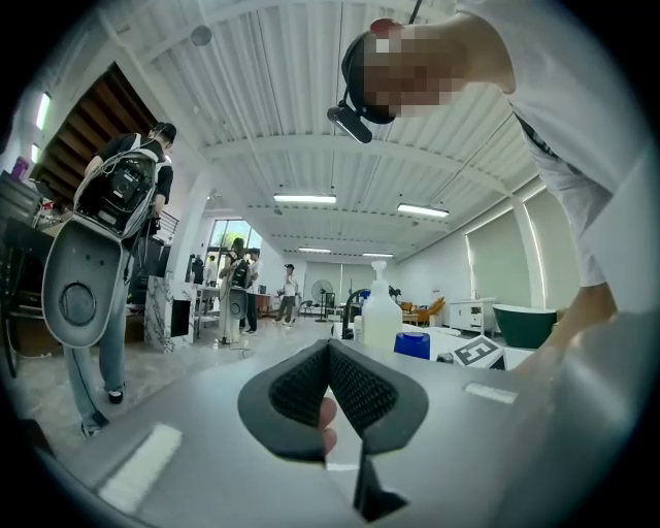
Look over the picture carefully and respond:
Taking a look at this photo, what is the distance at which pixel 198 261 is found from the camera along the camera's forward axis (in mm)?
3117

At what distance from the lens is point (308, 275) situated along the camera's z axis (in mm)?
4653

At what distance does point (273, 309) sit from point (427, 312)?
5.095 meters

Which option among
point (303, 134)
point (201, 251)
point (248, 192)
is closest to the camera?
point (303, 134)

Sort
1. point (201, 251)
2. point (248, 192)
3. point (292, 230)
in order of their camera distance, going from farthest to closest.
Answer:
point (201, 251) → point (292, 230) → point (248, 192)

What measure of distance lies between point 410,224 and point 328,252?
2.455 meters

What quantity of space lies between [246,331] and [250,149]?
9.976ft

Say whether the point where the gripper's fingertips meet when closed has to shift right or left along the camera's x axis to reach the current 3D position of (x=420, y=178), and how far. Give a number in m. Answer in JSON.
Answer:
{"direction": "right", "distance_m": 1.592}

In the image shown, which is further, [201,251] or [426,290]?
[201,251]

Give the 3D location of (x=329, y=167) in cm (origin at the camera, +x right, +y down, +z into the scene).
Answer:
(-3.8, -159.9, 237.6)

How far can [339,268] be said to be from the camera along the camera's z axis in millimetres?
4723

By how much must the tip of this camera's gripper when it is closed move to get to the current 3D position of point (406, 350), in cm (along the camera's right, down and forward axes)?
(8.5, 5.5, 5.7)

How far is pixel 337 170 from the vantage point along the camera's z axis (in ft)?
7.991

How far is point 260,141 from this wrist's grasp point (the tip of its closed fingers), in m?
2.606

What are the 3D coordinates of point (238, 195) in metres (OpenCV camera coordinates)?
(-2.084, -1.510, 3.031)

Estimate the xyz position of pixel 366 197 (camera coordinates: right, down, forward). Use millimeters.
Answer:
(742, -1392, 3133)

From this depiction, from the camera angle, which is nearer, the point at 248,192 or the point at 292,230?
the point at 248,192

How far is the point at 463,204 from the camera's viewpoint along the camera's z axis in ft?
9.275

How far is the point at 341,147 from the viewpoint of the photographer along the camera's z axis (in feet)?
5.881

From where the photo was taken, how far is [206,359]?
1.299 m

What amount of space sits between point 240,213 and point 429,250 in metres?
5.726

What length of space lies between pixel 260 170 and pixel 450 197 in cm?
382.0

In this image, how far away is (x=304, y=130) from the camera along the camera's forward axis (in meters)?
1.702

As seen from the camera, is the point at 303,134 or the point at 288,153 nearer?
the point at 303,134

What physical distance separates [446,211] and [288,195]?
318.9 centimetres

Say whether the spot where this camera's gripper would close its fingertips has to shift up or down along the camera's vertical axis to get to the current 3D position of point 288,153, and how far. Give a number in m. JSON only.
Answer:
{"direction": "up", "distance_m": 1.756}

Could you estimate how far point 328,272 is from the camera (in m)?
4.691
